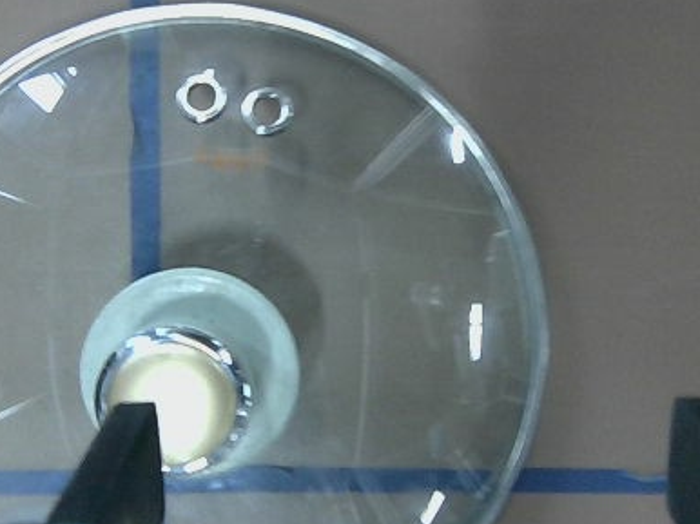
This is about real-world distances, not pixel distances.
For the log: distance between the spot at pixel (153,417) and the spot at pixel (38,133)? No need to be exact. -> 18 cm
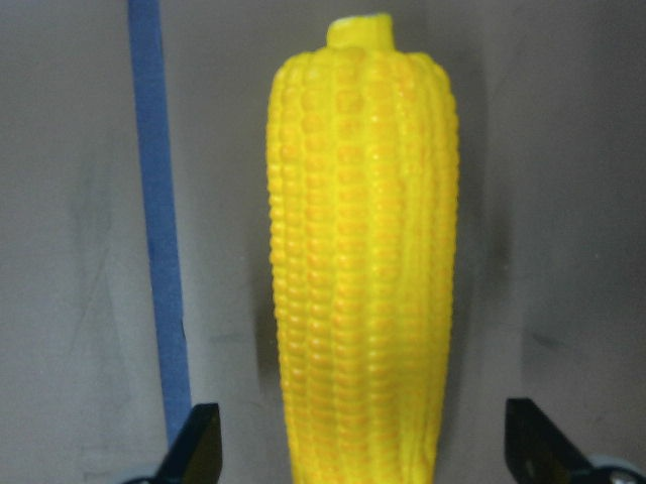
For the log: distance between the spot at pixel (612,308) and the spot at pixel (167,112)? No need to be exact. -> 16 cm
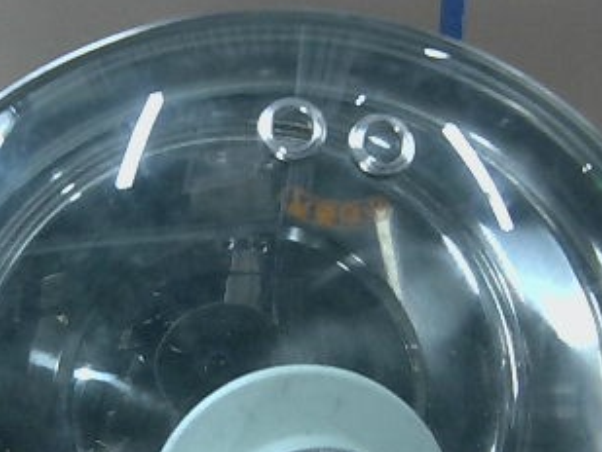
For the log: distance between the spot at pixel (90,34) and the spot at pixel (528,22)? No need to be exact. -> 17 cm
